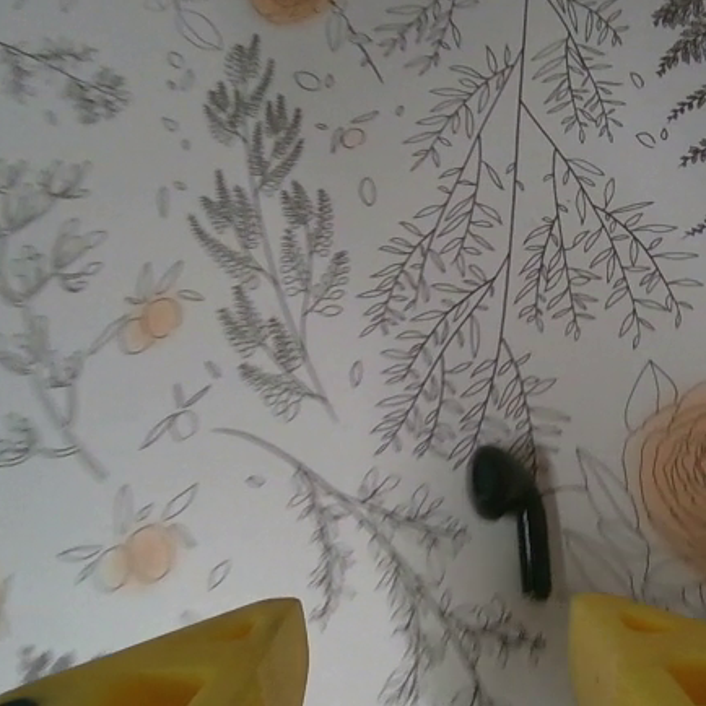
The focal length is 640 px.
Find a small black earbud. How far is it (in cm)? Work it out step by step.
Location: (501, 488)
Edge pixels: (478, 449), (551, 574)
Size in the image = √((551 − 478)² + (574 − 449)²) = 145 px
Real size ≈ 2.9 cm
Distance = focal length × real size / size in the image = 640 × 2.9 / 145 = 12.8 cm
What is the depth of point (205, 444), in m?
0.151
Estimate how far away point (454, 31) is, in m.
0.168
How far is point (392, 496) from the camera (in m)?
0.141
